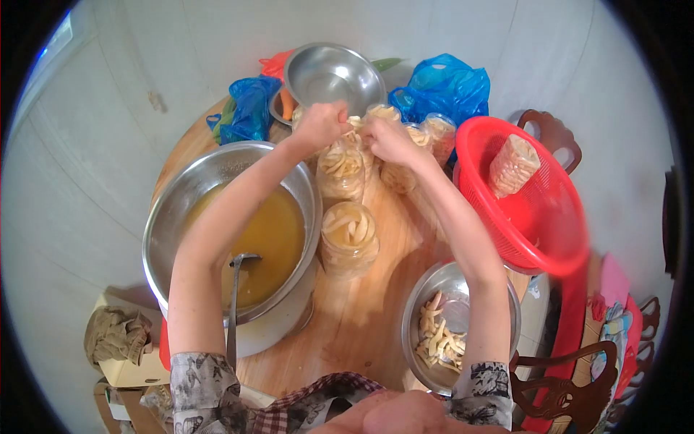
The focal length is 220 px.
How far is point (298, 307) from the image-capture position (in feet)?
1.307

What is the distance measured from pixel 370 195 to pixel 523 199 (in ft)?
1.533

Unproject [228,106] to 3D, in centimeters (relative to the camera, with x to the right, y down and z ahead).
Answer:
(-44.0, -45.5, 71.4)

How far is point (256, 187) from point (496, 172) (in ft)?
1.839

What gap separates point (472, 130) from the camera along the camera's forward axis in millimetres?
421

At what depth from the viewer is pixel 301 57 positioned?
0.499 metres

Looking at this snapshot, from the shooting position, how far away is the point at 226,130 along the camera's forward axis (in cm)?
52.6

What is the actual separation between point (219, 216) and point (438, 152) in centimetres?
48.9

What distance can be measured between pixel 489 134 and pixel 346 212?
46.5cm

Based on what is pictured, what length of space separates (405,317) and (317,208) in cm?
23.8

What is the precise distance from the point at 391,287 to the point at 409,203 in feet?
0.725

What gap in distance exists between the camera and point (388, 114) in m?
0.483

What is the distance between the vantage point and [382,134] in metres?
0.339

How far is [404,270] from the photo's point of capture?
0.459 meters

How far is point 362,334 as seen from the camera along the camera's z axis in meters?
0.399

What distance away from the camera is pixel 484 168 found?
561 mm

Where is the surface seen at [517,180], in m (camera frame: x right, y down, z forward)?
(0.451, -0.104, 0.424)

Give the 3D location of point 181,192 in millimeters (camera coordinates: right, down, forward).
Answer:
(-365, -68, 416)
